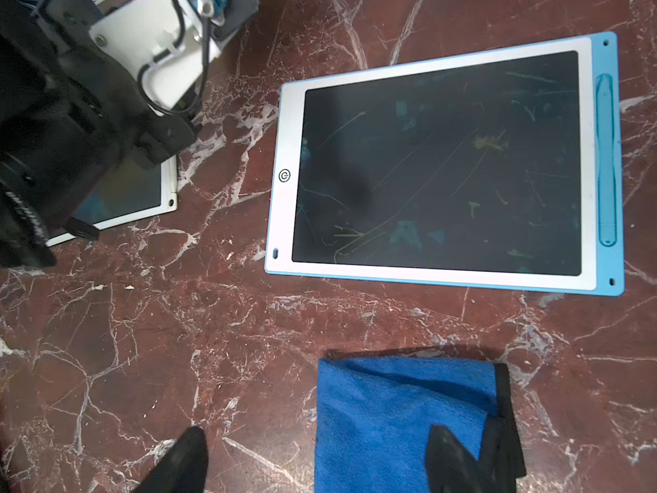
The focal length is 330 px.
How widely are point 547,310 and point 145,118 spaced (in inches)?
12.38

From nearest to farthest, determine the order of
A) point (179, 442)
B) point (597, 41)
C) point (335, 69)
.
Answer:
point (179, 442) < point (597, 41) < point (335, 69)

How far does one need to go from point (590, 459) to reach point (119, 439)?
0.44 meters

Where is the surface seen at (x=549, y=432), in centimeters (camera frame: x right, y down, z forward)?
(16.0, 12.6, 24.8)

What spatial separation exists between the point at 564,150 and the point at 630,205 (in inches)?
2.28

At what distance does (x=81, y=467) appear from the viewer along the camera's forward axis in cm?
37.7

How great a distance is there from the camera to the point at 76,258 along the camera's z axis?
42.8 centimetres

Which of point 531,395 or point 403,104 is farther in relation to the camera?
point 403,104

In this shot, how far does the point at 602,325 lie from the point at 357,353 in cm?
18.2

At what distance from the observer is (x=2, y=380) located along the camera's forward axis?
44.2 cm

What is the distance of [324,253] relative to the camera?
31.6cm

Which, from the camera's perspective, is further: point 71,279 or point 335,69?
point 71,279

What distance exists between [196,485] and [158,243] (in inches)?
13.75

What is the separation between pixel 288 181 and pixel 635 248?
11.15 inches

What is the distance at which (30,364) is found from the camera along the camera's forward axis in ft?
1.41

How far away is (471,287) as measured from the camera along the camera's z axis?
278 mm

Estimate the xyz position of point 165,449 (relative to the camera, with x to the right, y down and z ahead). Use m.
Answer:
(-0.173, 0.201, 0.345)

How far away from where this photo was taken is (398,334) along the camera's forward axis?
29.0 centimetres

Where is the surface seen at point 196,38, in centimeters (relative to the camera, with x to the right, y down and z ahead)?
(-8.0, -11.8, 20.2)

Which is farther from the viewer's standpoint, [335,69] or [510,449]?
[335,69]

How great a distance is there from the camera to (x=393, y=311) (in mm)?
294

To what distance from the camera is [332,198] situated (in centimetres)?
32.2

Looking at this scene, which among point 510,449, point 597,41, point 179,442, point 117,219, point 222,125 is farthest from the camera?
point 117,219
